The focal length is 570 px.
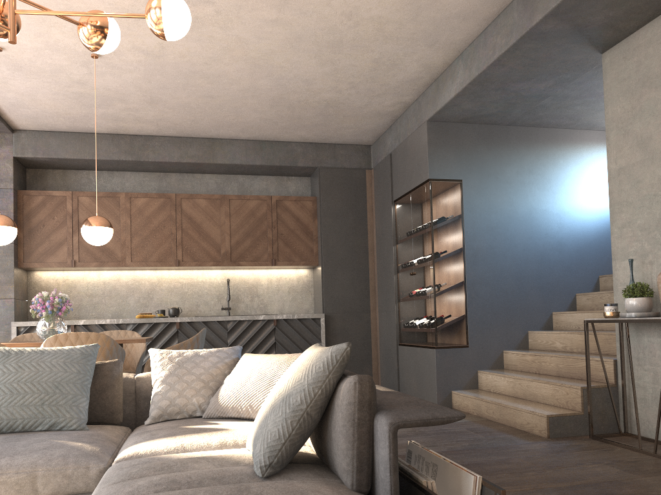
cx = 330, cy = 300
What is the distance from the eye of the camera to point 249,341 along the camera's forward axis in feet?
21.7

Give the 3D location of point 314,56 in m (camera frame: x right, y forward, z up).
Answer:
(-0.14, 4.72, 2.02)

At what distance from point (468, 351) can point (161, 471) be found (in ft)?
13.3

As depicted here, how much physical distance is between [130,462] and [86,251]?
4.93 metres

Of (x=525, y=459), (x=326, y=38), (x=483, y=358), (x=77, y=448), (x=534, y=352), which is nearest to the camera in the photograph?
(x=77, y=448)

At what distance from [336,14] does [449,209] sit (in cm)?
214

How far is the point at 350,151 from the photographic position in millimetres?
7086

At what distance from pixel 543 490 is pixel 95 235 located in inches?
142

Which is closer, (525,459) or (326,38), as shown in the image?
(525,459)

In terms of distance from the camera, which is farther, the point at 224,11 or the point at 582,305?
the point at 582,305

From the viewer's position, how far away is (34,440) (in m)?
2.44

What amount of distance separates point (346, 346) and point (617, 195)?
10.2ft

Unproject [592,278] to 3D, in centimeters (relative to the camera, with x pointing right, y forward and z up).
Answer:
(267, 582, 21)

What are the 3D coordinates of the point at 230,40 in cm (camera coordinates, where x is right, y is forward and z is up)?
(-77, 442, 201)

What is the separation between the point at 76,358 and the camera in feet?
9.37

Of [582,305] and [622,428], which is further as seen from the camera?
[582,305]

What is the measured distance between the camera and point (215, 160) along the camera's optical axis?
6697 mm

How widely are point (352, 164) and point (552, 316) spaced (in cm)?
303

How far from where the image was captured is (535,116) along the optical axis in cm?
546

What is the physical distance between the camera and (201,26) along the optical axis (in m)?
4.20

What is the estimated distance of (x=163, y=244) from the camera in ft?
21.8

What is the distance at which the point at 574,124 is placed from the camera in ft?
18.7

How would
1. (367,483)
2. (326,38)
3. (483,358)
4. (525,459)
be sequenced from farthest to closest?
(483,358), (326,38), (525,459), (367,483)
